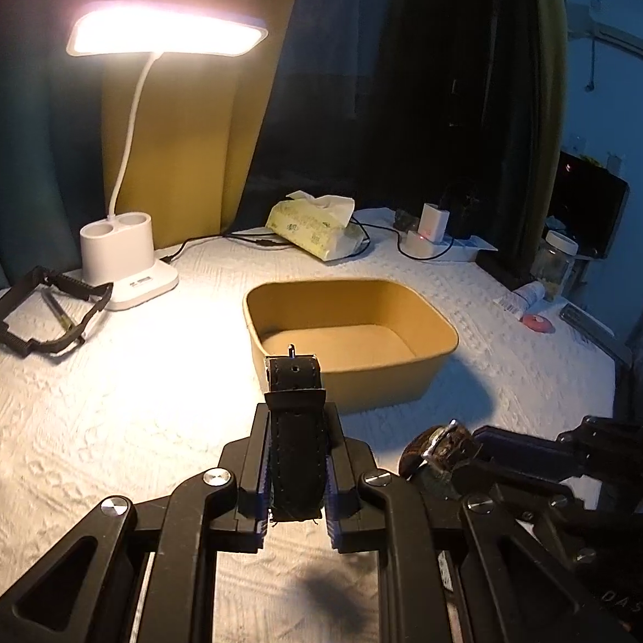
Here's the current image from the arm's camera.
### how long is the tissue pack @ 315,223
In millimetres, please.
Roughly 152 mm.

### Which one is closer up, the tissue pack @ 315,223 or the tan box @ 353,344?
The tan box, by the look of it.

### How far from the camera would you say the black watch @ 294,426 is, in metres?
The black watch @ 294,426 sits about 0.095 m away.

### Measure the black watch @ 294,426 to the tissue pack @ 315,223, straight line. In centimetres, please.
Just about 38.7 cm.

